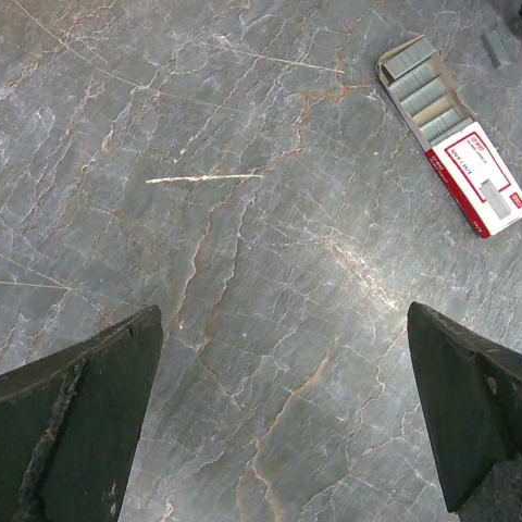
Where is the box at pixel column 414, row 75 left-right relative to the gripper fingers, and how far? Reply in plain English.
It's 9 cm right.
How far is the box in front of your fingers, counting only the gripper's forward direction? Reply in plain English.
Approximately 20 cm.
